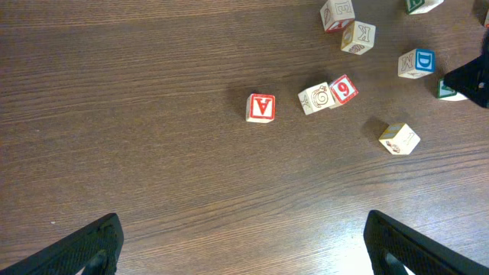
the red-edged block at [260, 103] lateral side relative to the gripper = Right
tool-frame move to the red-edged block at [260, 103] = Right: 1.9 cm, down: 2.0 cm, forward: 21.1 cm
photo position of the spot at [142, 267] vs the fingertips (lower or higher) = Lower
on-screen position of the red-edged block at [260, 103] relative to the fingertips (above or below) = Above
